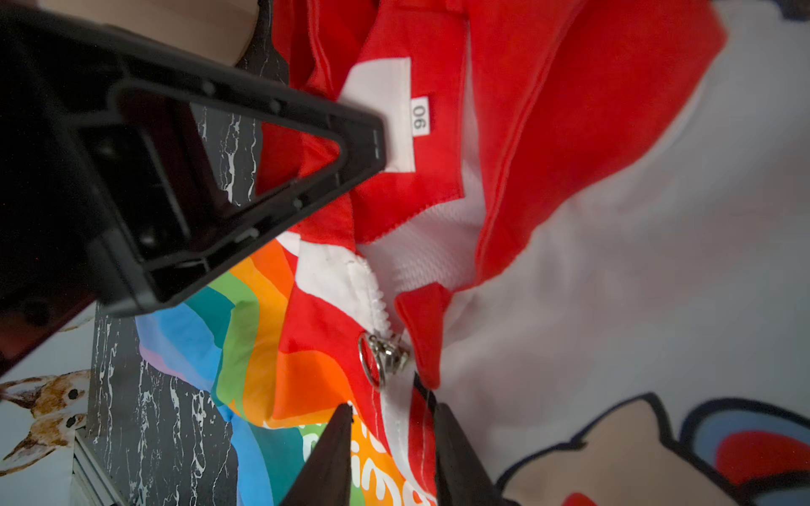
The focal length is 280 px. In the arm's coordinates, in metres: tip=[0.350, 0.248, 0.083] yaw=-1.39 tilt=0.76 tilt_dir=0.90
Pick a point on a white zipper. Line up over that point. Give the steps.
White zipper: pixel (395, 420)
Going straight down, the gripper lands at: (401, 413)
Offset right in the image ≈ -0.003 m
Offset up in the image ≈ -0.003 m
Image right, in the arm's axes = (cos(yaw), sin(yaw)) = (cos(-1.39), sin(-1.39)) = (0.180, -0.984)
Image up, in the arm's axes = (-sin(yaw), cos(yaw)) = (0.984, 0.180)
Move = offset right × image right + offset up × image up = -0.003 × (0.180, -0.984) + (-0.003) × (0.984, 0.180) = (-0.003, 0.002) m
New position = tip + move = (0.350, 0.248) + (-0.003, 0.002) = (0.347, 0.250) m
Distance to move = √((-0.003)² + 0.002²) = 0.004 m
Already lined up (within 0.02 m)? 0.004 < 0.02, so yes
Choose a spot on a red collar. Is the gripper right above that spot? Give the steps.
Red collar: pixel (420, 187)
Going straight down, the gripper lands at: (401, 413)
Offset right in the image ≈ 0.010 m
Offset up in the image ≈ 0.072 m
Image right, in the arm's axes = (cos(yaw), sin(yaw)) = (cos(-1.39), sin(-1.39)) = (0.180, -0.984)
Image up, in the arm's axes = (-sin(yaw), cos(yaw)) = (0.984, 0.180)
Move = offset right × image right + offset up × image up = 0.010 × (0.180, -0.984) + 0.072 × (0.984, 0.180) = (0.073, 0.003) m
New position = tip + move = (0.350, 0.248) + (0.073, 0.003) = (0.423, 0.251) m
Distance to move = √(0.073² + 0.003²) = 0.073 m
Lined up (within 0.02 m)? 0.073 ≥ 0.02, so no
